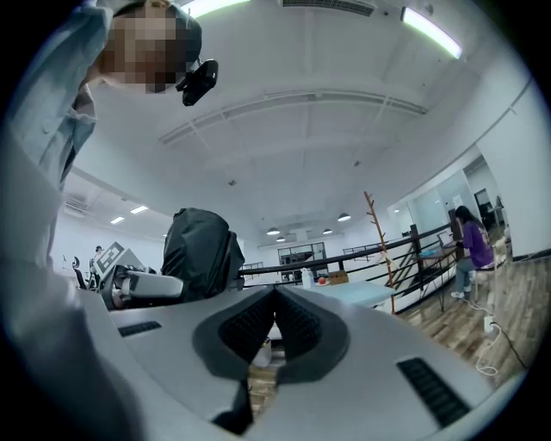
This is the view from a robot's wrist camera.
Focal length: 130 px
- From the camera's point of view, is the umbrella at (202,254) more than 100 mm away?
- yes
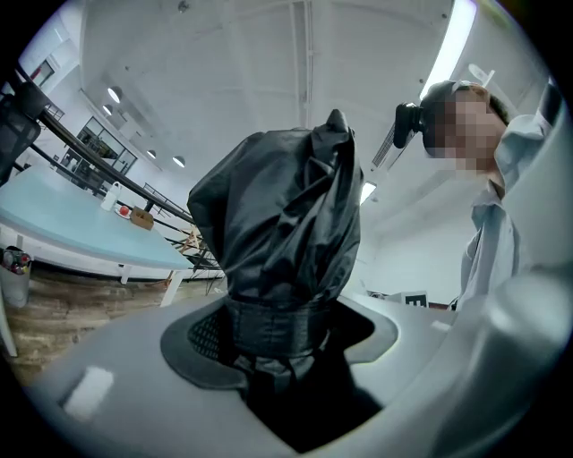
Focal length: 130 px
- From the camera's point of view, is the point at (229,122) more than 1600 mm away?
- yes
